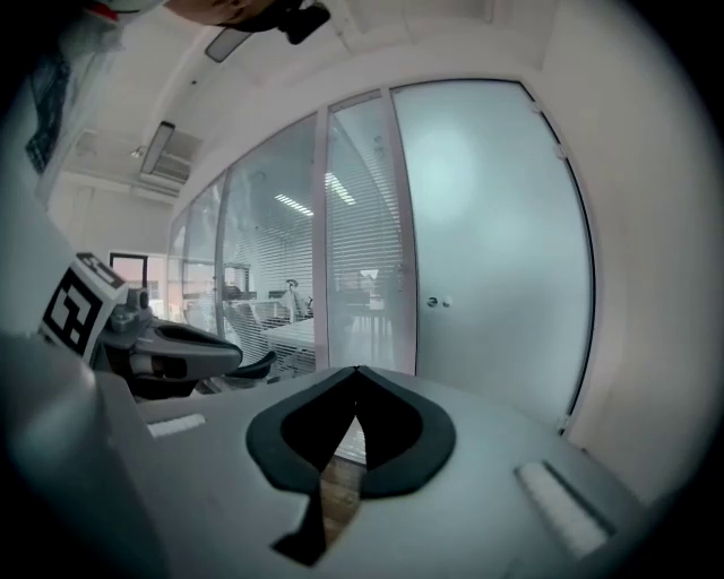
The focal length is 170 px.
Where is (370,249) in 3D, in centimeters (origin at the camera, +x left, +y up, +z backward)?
(-4.3, 14.3, -73.0)

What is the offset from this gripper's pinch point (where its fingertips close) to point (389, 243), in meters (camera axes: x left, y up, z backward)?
(-0.129, 0.215, -0.591)

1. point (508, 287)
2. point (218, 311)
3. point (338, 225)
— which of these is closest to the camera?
point (508, 287)

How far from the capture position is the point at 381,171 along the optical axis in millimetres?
706

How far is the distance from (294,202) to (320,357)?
842mm

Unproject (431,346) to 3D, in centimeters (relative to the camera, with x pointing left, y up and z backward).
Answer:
(-29.1, -26.3, -64.6)

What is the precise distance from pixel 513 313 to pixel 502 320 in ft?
0.162

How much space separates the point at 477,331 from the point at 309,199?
1002mm

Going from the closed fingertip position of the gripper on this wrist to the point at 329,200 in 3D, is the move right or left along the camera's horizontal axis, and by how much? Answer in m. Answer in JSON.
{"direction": "left", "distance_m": 0.146}

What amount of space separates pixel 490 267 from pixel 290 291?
0.932 m

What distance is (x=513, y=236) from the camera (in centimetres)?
53.0

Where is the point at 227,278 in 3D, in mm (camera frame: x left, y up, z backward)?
(1000, 27, -1104)

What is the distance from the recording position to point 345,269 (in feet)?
2.523

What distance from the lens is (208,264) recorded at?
1.241 metres

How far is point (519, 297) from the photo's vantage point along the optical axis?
1.706ft

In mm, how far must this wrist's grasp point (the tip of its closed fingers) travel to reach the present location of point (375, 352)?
664

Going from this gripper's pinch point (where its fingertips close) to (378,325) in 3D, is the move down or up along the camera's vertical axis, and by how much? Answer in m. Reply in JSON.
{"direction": "down", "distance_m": 0.129}

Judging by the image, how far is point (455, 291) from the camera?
0.620m

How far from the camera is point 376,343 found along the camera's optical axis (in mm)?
715

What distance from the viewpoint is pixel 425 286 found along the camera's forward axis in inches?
26.07

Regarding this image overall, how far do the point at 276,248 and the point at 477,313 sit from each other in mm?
1042

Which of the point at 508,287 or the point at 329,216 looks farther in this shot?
the point at 329,216

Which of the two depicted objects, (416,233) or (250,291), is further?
(250,291)

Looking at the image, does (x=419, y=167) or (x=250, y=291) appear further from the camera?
(x=250, y=291)

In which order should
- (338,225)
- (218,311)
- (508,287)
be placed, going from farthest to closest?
(218,311) > (338,225) > (508,287)

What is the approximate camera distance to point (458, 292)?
2.016ft

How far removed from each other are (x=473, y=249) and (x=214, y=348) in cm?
76.9
